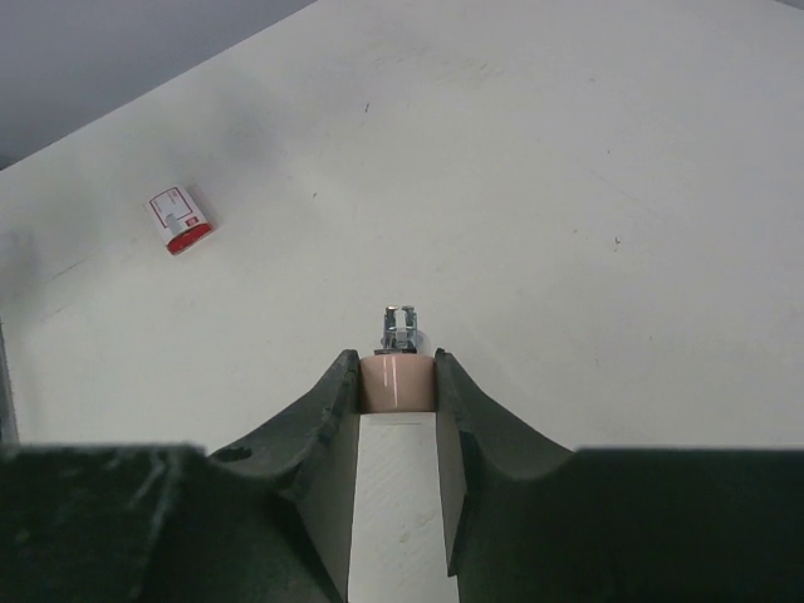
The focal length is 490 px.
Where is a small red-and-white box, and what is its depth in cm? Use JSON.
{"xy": [180, 220], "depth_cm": 40.0}
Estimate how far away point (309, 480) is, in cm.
6.5
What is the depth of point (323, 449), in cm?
7.9
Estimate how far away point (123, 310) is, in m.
0.379
